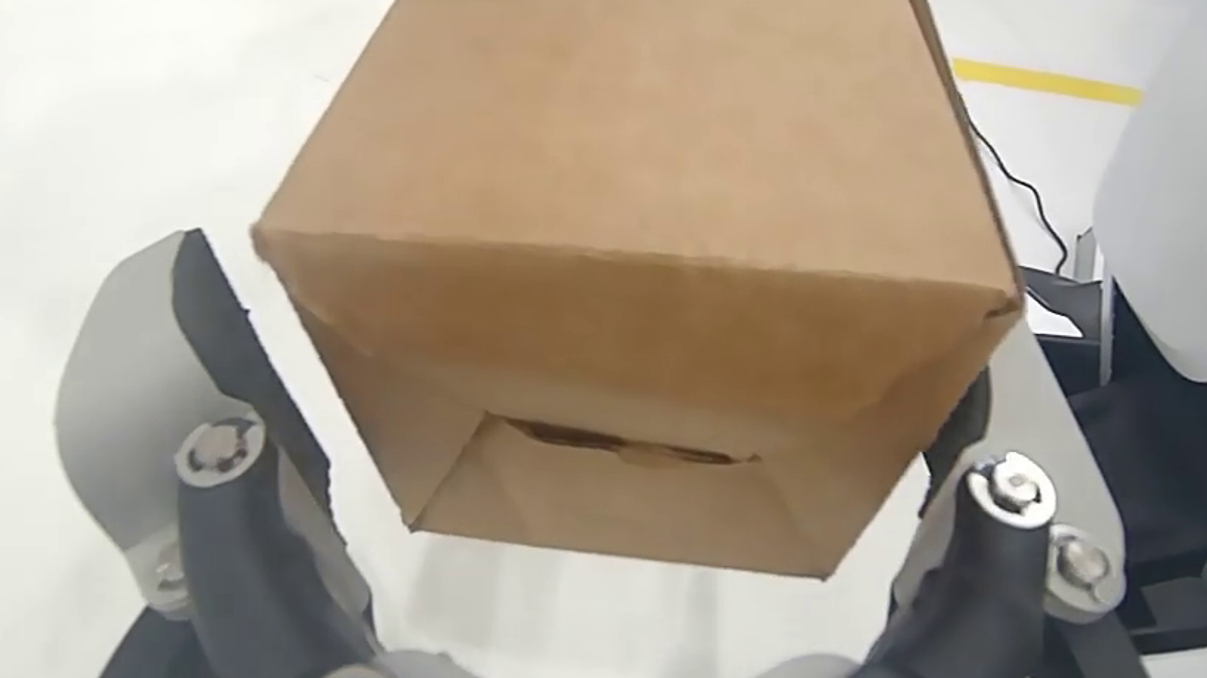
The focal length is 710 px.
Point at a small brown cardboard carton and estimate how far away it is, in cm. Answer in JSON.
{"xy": [638, 247], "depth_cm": 7.9}
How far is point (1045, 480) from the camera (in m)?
0.080
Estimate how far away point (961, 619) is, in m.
0.069
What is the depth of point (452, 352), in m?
0.092
